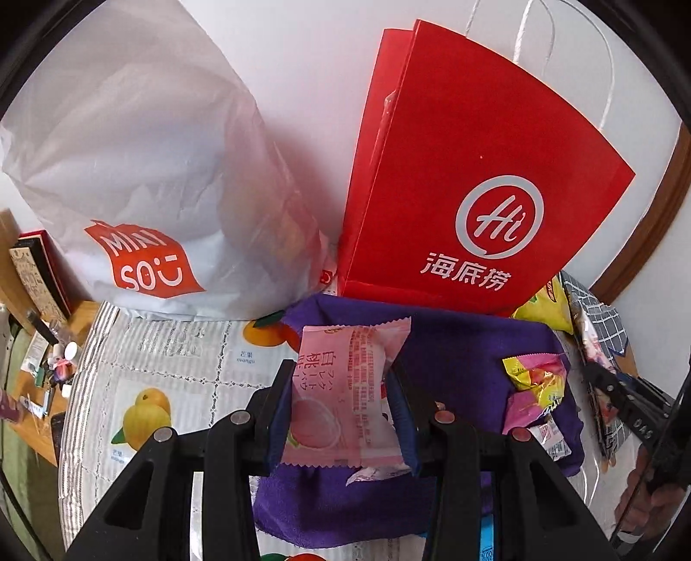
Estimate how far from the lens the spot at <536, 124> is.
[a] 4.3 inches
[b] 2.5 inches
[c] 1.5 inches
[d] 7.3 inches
[a] 4.3 inches
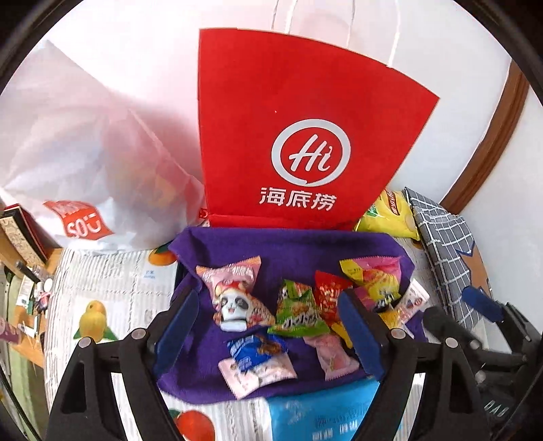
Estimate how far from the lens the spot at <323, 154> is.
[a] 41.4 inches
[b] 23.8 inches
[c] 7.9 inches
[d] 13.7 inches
[c] 7.9 inches
